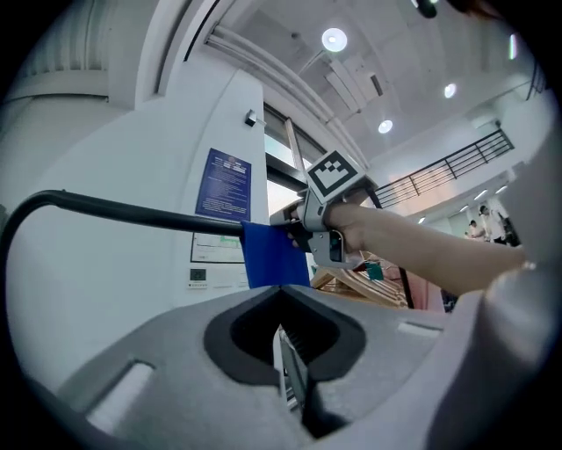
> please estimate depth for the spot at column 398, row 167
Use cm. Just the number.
365.1
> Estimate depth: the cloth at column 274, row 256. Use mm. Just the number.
250
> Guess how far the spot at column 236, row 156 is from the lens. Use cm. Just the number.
82.4
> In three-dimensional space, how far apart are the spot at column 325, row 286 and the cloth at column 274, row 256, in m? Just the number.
0.459
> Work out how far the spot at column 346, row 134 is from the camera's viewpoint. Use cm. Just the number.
337.2
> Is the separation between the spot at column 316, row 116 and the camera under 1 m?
No
